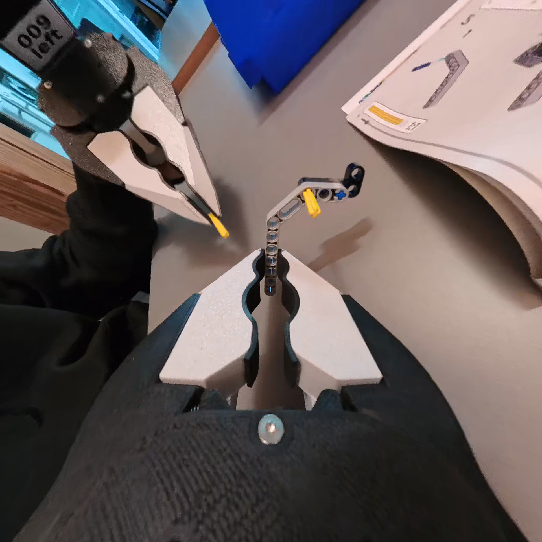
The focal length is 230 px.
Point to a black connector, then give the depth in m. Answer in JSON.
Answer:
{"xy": [354, 179], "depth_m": 0.112}

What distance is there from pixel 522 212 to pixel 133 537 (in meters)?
0.120

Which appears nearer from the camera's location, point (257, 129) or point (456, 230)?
point (456, 230)

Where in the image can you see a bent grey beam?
[288,209]

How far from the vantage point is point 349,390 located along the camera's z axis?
0.200 ft

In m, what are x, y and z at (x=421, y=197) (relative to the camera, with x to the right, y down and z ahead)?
(0.083, -0.040, 0.125)

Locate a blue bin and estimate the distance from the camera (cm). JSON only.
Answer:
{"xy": [278, 44], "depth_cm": 22.1}

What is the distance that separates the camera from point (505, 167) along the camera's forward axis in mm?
72

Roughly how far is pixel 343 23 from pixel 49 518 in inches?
14.26

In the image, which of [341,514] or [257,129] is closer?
[341,514]

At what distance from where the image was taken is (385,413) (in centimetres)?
5.6

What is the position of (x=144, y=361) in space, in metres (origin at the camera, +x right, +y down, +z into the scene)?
(-0.038, 0.027, 0.068)

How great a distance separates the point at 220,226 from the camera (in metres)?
0.154

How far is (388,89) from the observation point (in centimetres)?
16.2

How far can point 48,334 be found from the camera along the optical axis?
10.58 inches

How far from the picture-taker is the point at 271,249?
130 millimetres

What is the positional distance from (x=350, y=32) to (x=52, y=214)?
84.6cm

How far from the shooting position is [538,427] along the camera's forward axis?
0.077 m

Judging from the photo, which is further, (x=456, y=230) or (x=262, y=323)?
(x=262, y=323)

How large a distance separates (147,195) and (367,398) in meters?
0.176

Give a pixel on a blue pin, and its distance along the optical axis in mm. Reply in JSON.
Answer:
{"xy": [340, 195], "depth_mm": 112}
